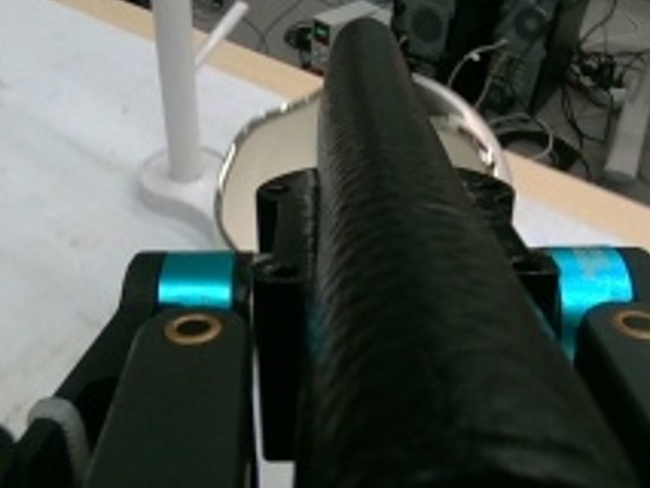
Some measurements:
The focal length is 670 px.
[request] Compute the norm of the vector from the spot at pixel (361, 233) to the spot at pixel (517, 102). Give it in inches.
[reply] 70 inches
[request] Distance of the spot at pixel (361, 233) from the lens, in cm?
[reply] 8 centimetres
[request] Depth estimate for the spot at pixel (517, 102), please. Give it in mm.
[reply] 1757 millimetres
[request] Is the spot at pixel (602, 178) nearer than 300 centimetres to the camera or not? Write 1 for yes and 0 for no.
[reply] 1
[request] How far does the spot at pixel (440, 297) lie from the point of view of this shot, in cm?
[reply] 7 centimetres
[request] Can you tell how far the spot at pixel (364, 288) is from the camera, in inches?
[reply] 3 inches
